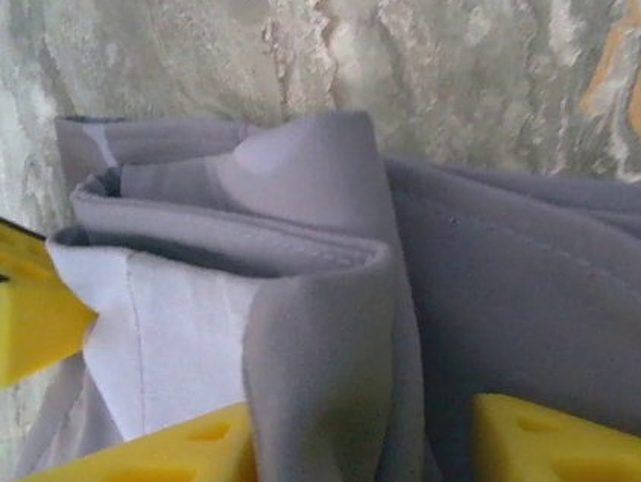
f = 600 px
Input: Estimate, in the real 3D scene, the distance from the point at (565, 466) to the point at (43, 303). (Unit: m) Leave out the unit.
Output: 0.16
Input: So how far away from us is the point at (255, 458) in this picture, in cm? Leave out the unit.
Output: 8
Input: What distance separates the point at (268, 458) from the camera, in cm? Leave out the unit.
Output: 7
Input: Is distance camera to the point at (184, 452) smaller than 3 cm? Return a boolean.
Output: False
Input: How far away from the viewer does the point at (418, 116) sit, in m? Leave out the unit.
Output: 0.12
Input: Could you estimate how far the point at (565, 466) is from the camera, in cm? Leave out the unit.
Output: 7
